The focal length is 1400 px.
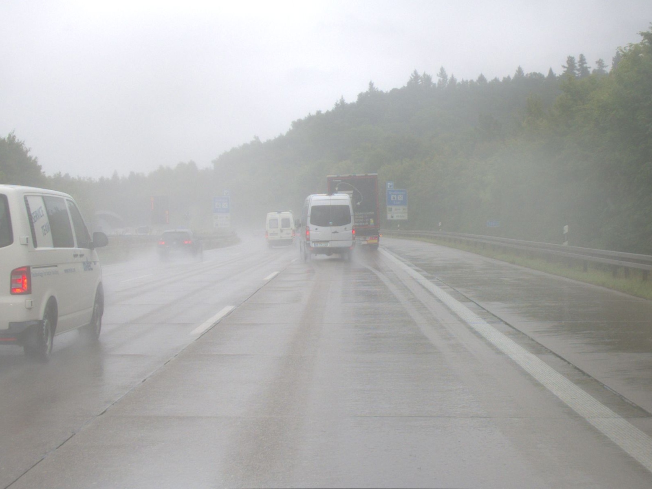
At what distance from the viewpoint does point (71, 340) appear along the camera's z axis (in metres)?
13.0

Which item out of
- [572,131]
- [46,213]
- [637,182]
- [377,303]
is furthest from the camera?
[377,303]

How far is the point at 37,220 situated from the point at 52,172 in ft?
4.08

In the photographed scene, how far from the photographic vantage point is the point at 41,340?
1302 centimetres

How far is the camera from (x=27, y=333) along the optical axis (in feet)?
42.5

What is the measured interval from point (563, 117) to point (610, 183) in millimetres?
12093

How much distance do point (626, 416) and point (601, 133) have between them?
4296 cm

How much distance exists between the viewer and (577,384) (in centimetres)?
1300

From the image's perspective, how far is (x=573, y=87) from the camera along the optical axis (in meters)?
65.8

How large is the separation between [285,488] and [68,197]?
8.86 meters

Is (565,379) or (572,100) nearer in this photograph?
(565,379)

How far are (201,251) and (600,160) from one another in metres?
17.4

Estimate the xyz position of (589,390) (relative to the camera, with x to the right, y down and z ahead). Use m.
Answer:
(2.36, 1.30, 12.51)

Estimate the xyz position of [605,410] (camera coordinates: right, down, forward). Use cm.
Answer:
(220, 130, 1096)

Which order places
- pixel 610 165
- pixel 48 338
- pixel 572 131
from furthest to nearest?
pixel 572 131
pixel 610 165
pixel 48 338

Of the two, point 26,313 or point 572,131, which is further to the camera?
point 572,131

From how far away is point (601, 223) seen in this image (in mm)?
58080

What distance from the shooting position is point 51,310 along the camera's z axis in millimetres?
13017

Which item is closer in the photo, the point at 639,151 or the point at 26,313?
the point at 26,313

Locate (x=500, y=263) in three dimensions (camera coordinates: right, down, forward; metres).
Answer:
(7.94, 0.86, 63.40)

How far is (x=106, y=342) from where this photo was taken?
1313 cm

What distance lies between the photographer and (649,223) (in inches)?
1905

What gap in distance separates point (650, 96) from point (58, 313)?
37.7 m
